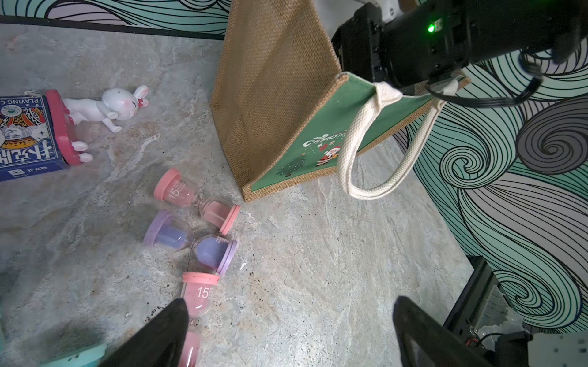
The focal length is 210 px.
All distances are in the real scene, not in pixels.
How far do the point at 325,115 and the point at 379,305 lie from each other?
342 millimetres

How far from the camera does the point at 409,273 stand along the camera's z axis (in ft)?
1.41

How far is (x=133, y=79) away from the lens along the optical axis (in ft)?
1.08

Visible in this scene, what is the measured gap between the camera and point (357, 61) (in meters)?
0.19

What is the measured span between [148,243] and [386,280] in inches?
15.68

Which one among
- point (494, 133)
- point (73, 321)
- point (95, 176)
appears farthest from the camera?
point (494, 133)

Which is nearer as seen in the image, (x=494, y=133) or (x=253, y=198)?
(x=253, y=198)

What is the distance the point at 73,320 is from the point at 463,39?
0.42 m

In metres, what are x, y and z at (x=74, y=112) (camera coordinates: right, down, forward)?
(-0.263, -0.087, 0.252)

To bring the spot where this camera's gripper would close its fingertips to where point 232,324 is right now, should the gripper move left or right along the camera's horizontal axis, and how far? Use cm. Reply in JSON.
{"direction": "left", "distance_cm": 7.3}

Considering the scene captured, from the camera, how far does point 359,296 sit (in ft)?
1.18

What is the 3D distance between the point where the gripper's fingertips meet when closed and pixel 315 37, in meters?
0.17

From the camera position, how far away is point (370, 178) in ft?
1.61

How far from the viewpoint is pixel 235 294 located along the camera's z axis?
10.99 inches

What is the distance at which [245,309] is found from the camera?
0.908 feet

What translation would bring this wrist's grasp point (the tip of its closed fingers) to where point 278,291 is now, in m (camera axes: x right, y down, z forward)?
(-0.016, 0.094, 0.209)

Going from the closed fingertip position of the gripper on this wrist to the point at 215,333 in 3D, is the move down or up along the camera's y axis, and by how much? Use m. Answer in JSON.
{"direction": "down", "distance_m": 0.118}

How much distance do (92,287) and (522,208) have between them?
2.681 ft

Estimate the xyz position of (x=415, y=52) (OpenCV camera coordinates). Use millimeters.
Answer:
(105, -106, 172)

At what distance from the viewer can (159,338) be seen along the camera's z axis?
0.241 feet

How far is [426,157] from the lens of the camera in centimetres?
62.0

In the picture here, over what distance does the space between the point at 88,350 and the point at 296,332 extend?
0.23m

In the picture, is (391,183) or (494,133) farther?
(494,133)

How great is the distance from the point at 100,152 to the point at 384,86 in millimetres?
344

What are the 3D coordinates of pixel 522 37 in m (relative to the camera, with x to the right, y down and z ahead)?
(0.152, -0.092, 0.134)

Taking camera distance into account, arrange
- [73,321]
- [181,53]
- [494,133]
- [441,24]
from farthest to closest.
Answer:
1. [494,133]
2. [181,53]
3. [73,321]
4. [441,24]

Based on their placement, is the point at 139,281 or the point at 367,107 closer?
the point at 367,107
